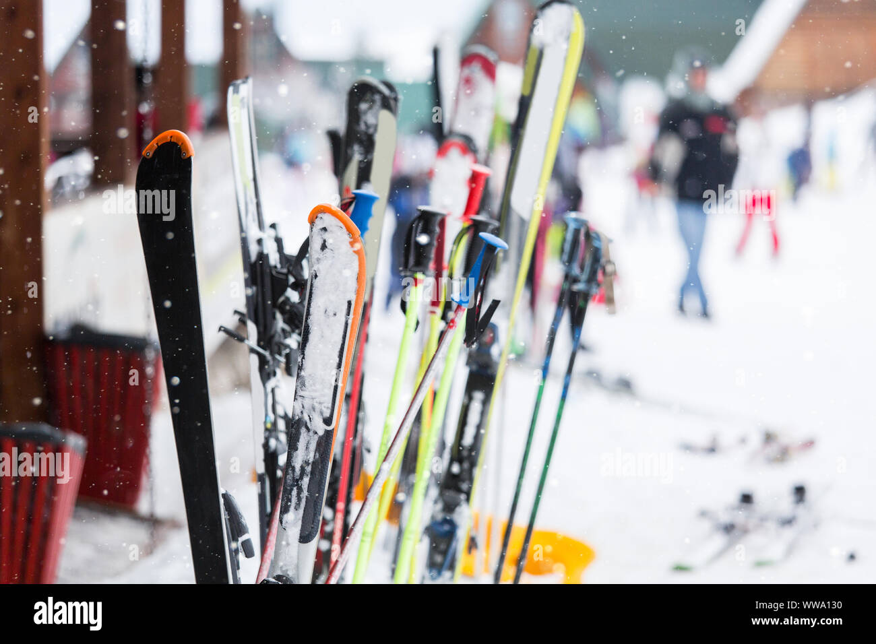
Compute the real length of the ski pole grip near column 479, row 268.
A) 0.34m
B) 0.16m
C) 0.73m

B

